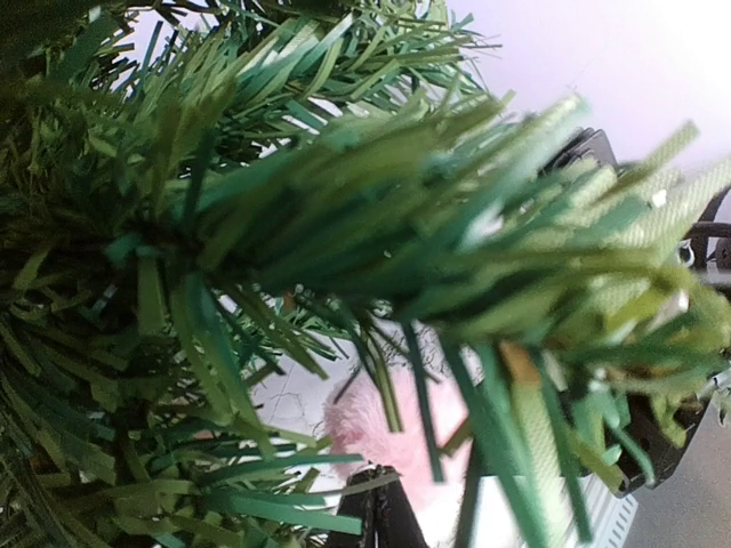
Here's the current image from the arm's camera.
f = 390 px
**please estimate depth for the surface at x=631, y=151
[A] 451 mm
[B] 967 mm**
A

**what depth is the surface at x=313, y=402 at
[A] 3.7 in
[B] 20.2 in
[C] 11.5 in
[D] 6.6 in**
C

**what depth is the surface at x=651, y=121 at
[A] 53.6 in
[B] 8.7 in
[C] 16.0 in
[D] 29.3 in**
C

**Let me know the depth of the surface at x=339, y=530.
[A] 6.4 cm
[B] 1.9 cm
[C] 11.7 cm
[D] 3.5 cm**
A

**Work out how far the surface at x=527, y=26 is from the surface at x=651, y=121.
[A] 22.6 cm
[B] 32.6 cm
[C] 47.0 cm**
A

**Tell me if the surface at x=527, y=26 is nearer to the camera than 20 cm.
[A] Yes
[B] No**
B

